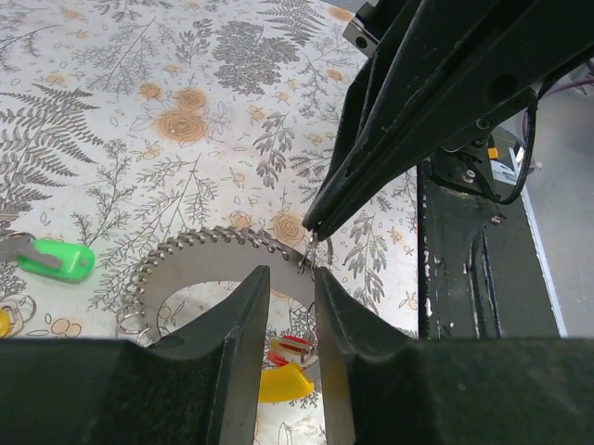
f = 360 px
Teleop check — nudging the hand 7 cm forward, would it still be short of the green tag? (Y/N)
N

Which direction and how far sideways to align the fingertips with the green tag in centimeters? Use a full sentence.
The off-center distance of the green tag from the gripper centerline is 13.5 cm to the left.

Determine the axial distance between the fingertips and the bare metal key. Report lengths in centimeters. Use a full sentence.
The along-axis distance from the fingertips to the bare metal key works out to 5.3 cm.

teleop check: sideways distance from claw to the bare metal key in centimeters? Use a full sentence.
The arm's lateral step to align the jaws with the bare metal key is 17.3 cm to the left.

